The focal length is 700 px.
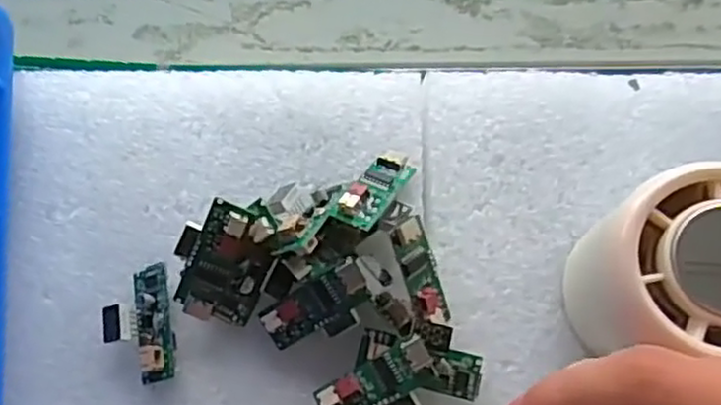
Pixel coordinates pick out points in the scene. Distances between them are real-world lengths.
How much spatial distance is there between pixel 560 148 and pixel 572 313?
58 millimetres

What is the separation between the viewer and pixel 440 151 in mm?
252

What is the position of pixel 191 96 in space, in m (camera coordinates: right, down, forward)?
(-0.063, -0.040, 0.258)

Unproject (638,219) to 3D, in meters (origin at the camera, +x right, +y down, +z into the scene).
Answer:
(0.072, 0.005, 0.195)

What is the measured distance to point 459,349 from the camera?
231 mm

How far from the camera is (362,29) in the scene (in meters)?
0.307

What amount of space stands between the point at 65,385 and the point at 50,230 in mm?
55

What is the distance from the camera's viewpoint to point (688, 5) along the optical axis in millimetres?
318

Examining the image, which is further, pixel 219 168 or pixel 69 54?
pixel 69 54

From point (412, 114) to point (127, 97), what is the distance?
0.106 metres

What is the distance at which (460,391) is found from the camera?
0.223 m

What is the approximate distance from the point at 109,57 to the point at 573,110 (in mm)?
191

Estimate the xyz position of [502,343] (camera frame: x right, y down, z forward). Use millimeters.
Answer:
(45, 46, 233)

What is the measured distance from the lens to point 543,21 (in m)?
0.311

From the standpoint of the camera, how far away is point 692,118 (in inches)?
10.36

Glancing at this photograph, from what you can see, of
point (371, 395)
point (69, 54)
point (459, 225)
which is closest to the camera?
point (371, 395)

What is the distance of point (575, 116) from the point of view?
0.852 feet

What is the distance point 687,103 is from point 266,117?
0.491 feet

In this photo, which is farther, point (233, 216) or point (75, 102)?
point (75, 102)

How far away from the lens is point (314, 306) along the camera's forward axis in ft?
0.726

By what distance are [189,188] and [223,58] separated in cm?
7.7

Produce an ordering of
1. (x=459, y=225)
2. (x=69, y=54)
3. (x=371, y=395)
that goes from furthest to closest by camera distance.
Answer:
(x=69, y=54) → (x=459, y=225) → (x=371, y=395)

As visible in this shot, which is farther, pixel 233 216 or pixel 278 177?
pixel 278 177
